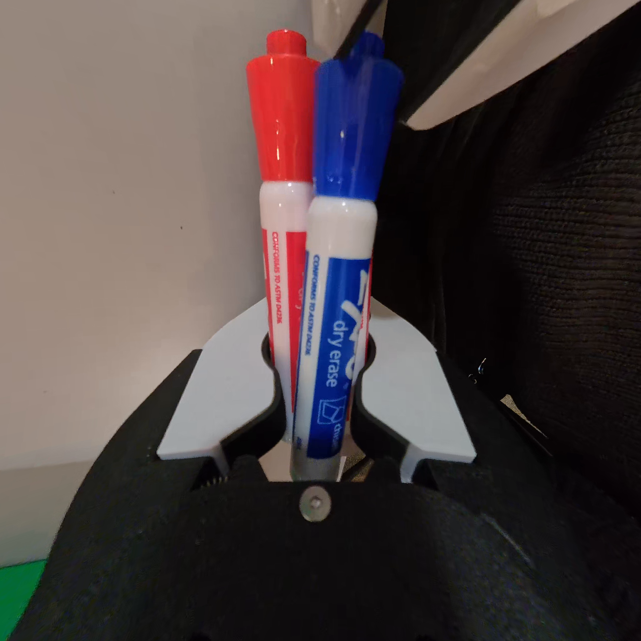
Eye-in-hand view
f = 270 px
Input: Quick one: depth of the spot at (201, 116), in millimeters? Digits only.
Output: 113
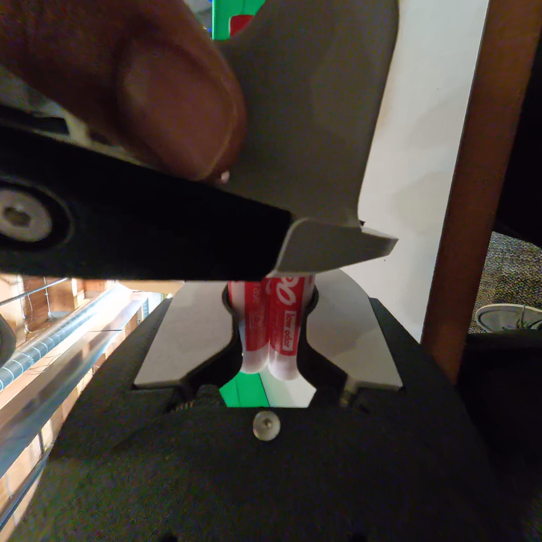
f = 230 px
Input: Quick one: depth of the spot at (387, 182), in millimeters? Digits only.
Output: 139
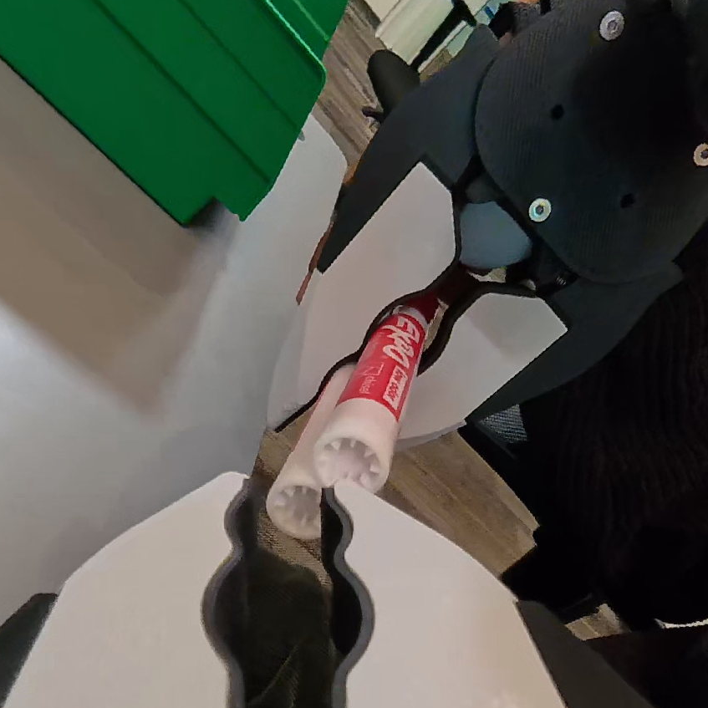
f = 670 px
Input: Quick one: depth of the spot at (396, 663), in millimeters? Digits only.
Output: 77
